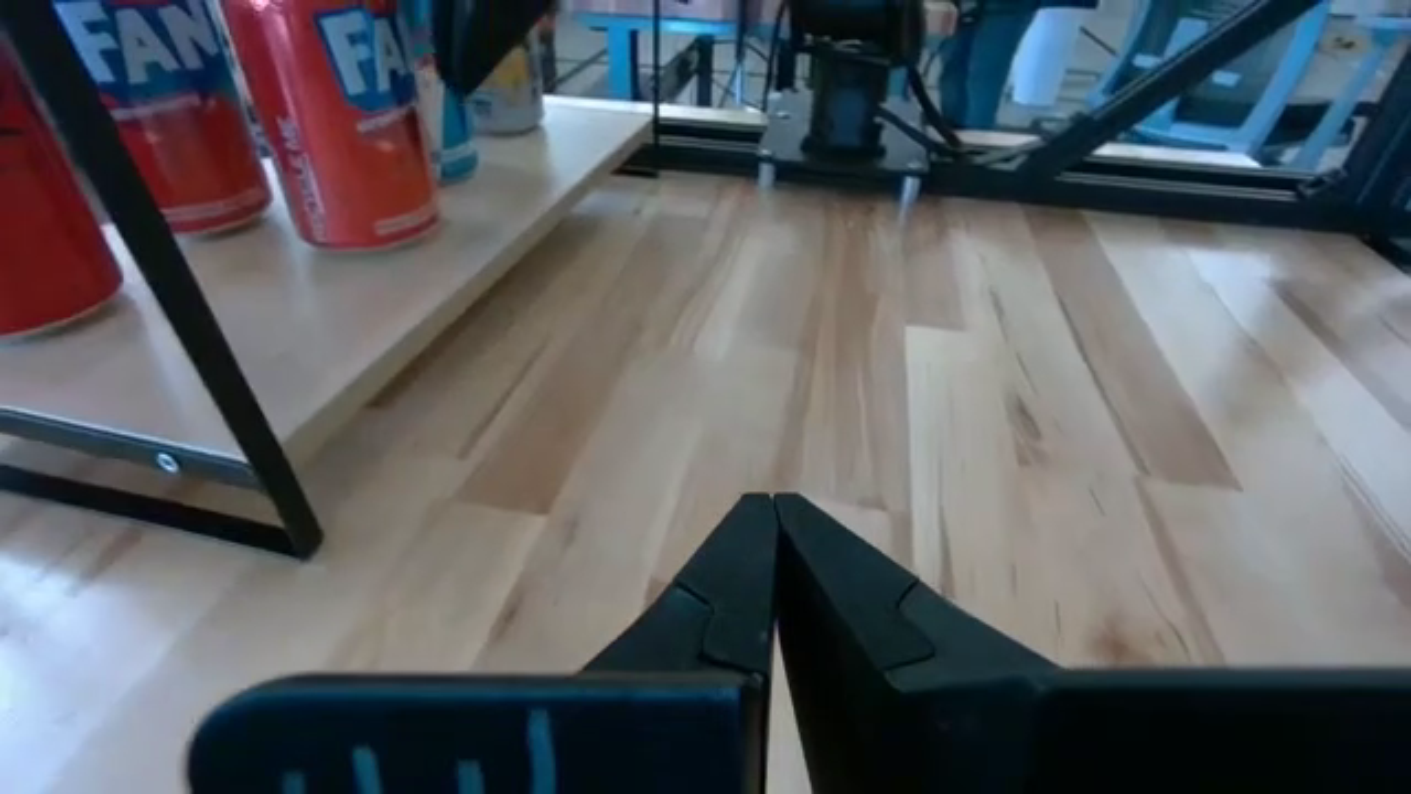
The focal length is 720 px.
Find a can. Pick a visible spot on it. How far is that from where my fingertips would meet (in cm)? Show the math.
Where the fingertips would meet: pixel (776, 528), depth ≈ 11.0 cm
Can: pixel (320, 47), depth ≈ 27.7 cm
Ahead = object depth - fingertip depth = 27.7 - 11.0 = 16.7 cm
Right of the fingertips ≈ -16.2 cm
Down from the fingertips ≈ -15.8 cm
Total distance = √(ahead² + right² + down²) = √(16.7² + (-16.2)² + (-15.8)²) = 28.1 cm
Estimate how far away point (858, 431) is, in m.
0.311
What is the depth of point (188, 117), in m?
0.308
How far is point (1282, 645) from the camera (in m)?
0.227
